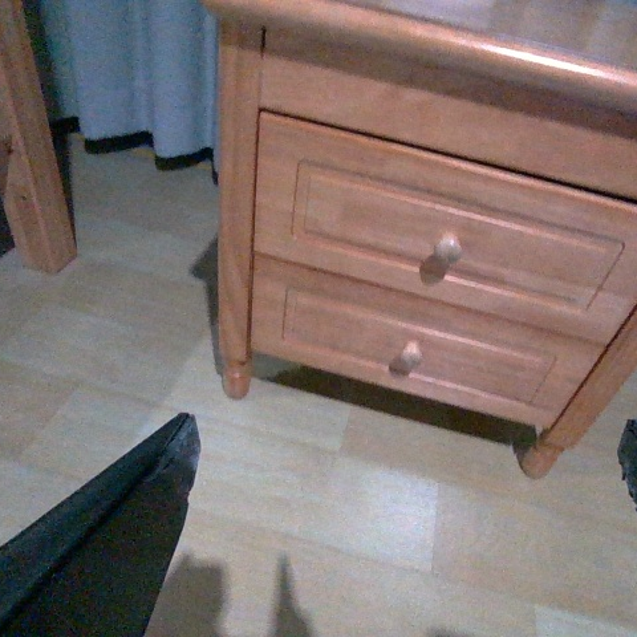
Cutting the print down the middle and keeping only the left piece, would you still have most of the round wooden knob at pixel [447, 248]?
A: no
B: yes
-> A
To tap the round wooden knob on the edge farthest from the gripper, which edge should the gripper aim for, left or right as seen by the camera?
A: left
B: right
-> B
Suppose you stand behind the camera facing the same way. Which shoulder, left or right, is the drawer at pixel [556, 258] farther from?
A: left
B: right
-> A
